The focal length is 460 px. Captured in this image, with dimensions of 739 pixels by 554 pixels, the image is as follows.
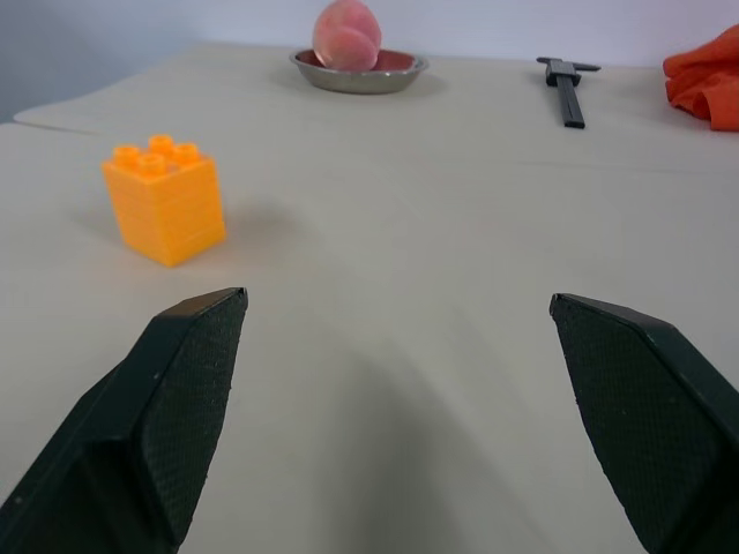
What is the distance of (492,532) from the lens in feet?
0.380

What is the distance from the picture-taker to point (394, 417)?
0.146 metres

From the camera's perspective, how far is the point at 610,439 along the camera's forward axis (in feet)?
0.256

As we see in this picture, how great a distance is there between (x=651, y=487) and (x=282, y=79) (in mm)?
515

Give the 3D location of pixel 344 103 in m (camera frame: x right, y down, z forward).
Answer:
(-0.024, -0.169, 0.435)

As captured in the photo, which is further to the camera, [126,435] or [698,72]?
[698,72]

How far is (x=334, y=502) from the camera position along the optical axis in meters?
0.120

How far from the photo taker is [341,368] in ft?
0.525

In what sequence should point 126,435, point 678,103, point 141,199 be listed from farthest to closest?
point 678,103
point 141,199
point 126,435

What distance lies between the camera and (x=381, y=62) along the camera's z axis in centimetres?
49.6

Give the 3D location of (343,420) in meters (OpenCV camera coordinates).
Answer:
(-0.008, 0.045, 0.143)

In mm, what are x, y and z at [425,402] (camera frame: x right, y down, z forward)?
(18, 41, 151)

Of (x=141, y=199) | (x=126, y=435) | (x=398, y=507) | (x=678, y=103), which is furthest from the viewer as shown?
(x=678, y=103)

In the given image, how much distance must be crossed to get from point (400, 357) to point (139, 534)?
11.3cm

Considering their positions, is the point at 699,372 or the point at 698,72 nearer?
the point at 699,372

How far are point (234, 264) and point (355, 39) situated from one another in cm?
36.2

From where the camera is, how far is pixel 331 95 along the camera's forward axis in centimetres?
45.5

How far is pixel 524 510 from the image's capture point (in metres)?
0.120

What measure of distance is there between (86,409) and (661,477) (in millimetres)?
82

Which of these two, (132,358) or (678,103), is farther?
(678,103)

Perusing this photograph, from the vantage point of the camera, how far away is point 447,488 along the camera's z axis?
126mm

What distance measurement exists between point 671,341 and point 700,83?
0.539 meters

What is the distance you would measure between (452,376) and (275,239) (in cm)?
11.4
